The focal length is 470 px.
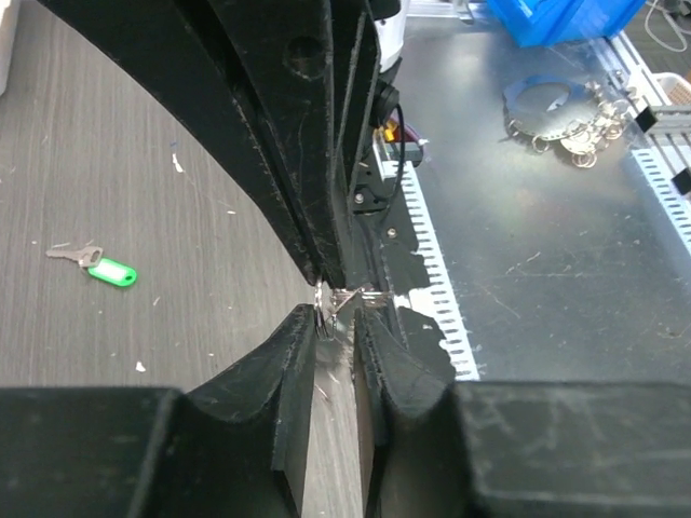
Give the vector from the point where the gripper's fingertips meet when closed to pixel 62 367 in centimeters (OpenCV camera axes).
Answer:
(-24.7, 7.7, 25.7)

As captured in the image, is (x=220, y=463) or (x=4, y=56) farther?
(x=4, y=56)

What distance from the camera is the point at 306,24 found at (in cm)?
8.3

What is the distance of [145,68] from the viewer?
9.0 cm

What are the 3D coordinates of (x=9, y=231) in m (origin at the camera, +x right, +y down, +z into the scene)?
(-0.334, -0.027, 0.455)

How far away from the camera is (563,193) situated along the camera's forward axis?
604mm

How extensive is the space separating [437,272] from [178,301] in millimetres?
273

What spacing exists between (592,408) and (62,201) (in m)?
0.551

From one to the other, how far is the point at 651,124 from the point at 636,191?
0.411 feet

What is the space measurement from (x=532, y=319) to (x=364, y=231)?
208 mm

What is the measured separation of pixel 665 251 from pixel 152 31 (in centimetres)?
66.9

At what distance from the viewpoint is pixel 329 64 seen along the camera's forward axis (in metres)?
0.093

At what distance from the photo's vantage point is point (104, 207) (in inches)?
19.13

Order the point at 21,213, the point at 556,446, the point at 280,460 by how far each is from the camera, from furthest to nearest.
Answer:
the point at 21,213, the point at 280,460, the point at 556,446

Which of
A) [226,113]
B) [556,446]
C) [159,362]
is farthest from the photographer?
[159,362]

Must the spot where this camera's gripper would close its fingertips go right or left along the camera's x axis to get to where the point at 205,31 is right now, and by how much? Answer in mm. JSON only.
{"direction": "left", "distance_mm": 22}

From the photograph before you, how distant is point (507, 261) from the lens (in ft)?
1.770

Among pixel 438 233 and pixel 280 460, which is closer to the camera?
pixel 280 460

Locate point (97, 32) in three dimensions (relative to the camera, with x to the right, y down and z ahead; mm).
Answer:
(-44, -40, 82)

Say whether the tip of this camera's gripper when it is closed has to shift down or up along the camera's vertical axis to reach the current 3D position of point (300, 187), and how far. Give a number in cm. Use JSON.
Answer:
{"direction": "up", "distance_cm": 3.7}

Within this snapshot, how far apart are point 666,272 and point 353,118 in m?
0.581

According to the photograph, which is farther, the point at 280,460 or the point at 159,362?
the point at 159,362

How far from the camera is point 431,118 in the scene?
0.630 m

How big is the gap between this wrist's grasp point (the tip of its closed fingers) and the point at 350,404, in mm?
309

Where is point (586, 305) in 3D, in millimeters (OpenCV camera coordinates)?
(273, 53, 529)

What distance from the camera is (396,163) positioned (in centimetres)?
58.1

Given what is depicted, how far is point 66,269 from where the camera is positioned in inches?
17.63
